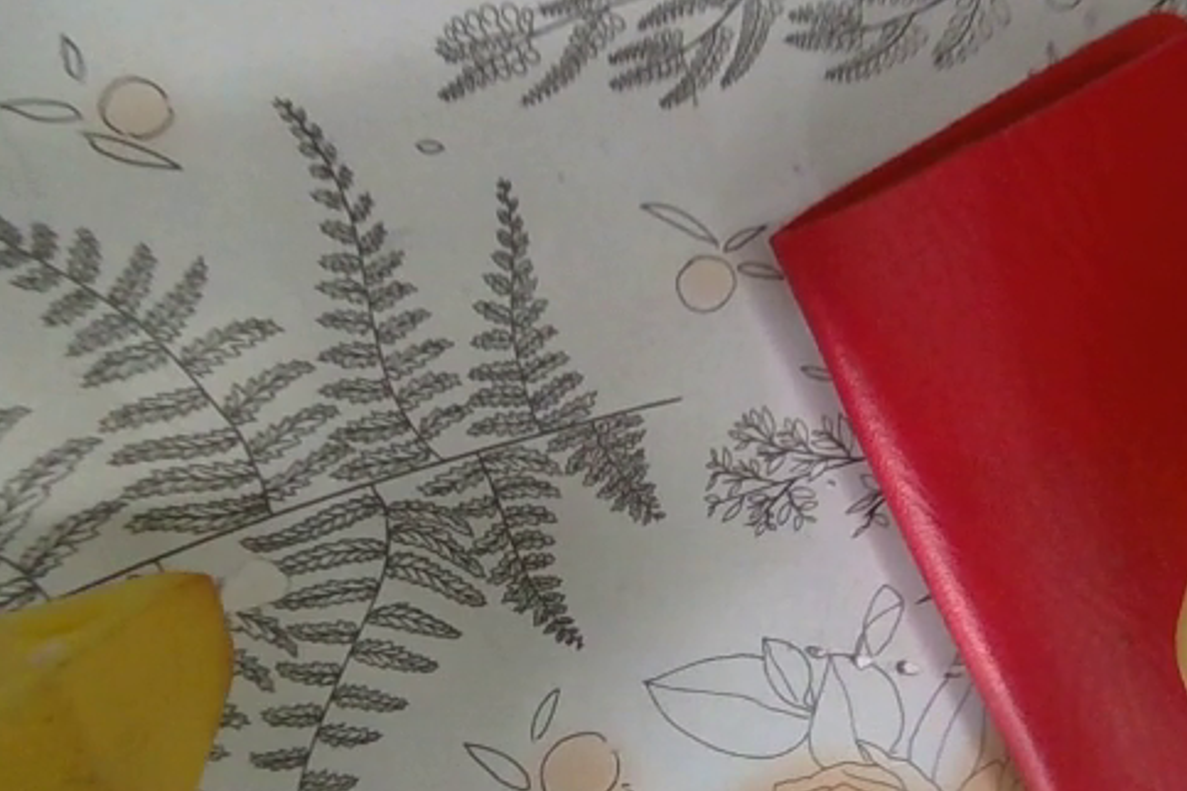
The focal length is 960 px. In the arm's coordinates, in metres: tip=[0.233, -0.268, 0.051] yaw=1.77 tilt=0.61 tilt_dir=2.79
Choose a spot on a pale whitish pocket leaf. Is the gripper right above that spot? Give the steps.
Pale whitish pocket leaf: pixel (716, 701)
Going straight down, the gripper lands at: (608, 536)
Gap right in the picture: about 0.016 m
Gap up in the picture: about -0.024 m
Picture right, in the arm's axes = (cos(yaw), sin(yaw)) = (cos(1.77), sin(1.77)) = (-0.198, 0.980)
Picture up, in the arm's axes = (-sin(yaw), cos(yaw)) = (-0.980, -0.198)
Move = gap right * picture right + gap up * picture up = 0.016 * (-0.198, 0.980) + (-0.024) * (-0.980, -0.198) = (0.020, 0.020) m
Target = tip + move = (0.233, -0.268) + (0.020, 0.020) = (0.253, -0.248) m
Length of the move = sqrt(0.020^2 + 0.020^2) = 0.028 m
Lined up (within 0.02 m)? 0.028 >= 0.02, so no
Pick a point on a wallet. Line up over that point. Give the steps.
Wallet: pixel (1082, 308)
Going straight down, the gripper lands at: (608, 536)
Gap right in the picture: about 0.063 m
Gap up in the picture: about 0.029 m
Picture right, in the arm's axes = (cos(yaw), sin(yaw)) = (cos(1.77), sin(1.77)) = (-0.198, 0.980)
Picture up, in the arm's axes = (-sin(yaw), cos(yaw)) = (-0.980, -0.198)
Move = gap right * picture right + gap up * picture up = 0.063 * (-0.198, 0.980) + 0.029 * (-0.980, -0.198) = (-0.041, 0.056) m
Target = tip + move = (0.233, -0.268) + (-0.041, 0.056) = (0.192, -0.212) m
Length of the move = sqrt((-0.041)^2 + 0.056^2) = 0.069 m
Lined up before the move (within 0.02 m)? 0.069 >= 0.02, so no
